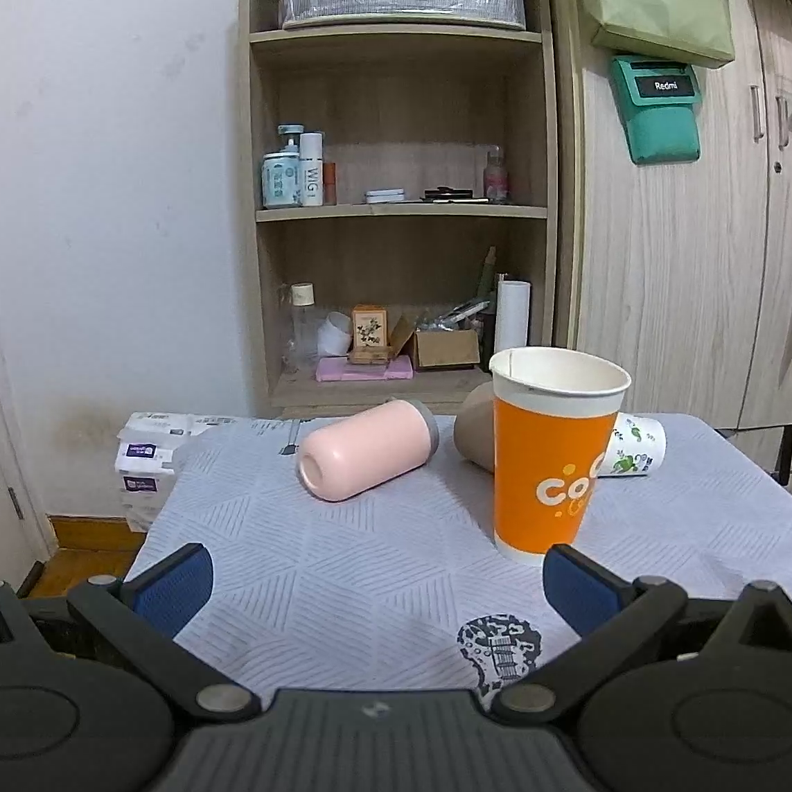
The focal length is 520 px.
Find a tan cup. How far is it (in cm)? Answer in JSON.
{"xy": [472, 436], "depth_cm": 43.5}
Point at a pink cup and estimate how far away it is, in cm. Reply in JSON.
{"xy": [366, 458], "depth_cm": 41.0}
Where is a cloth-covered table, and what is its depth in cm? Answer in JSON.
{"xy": [366, 553], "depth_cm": 35.3}
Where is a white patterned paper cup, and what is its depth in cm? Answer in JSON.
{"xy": [635, 451], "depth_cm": 41.0}
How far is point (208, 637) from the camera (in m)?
0.28
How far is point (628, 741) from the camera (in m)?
0.05
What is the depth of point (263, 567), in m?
0.34
